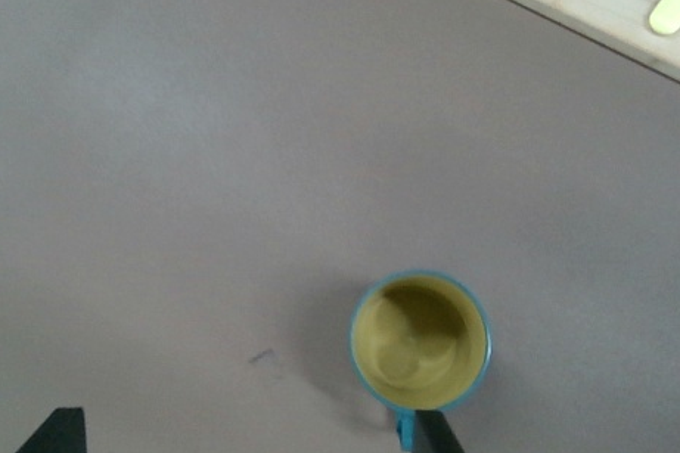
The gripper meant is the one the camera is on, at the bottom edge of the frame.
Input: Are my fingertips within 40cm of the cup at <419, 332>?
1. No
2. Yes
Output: 2
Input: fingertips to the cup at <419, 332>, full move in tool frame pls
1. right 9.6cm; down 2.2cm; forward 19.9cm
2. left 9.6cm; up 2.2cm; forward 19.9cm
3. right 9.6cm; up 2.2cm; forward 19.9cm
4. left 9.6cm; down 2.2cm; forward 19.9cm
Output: 1
